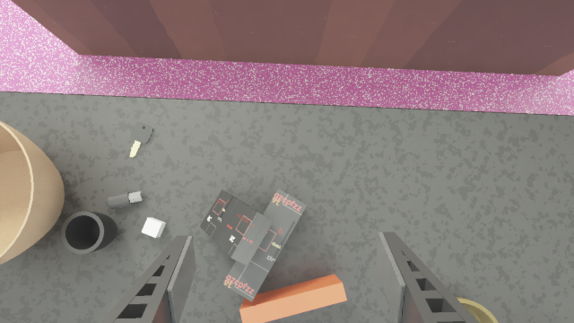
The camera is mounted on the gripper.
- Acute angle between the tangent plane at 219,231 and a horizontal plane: 57 degrees
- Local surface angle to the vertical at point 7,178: 90 degrees
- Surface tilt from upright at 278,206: 90 degrees
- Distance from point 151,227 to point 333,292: 23 cm
